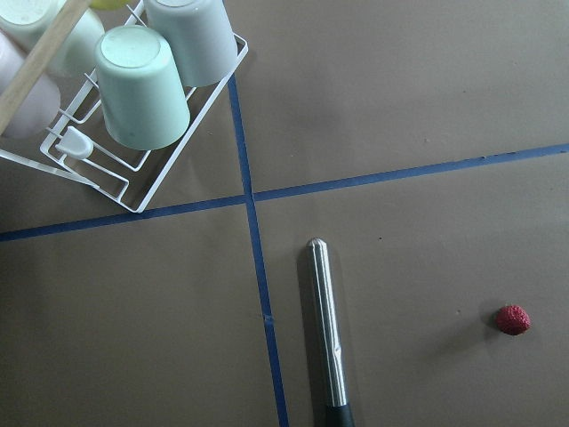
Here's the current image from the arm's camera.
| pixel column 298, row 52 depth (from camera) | 468 millimetres |
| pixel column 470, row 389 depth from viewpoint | 440 millimetres |
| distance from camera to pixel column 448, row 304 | 446 millimetres |
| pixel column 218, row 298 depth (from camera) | 449 millimetres |
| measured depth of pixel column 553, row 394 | 438 millimetres |
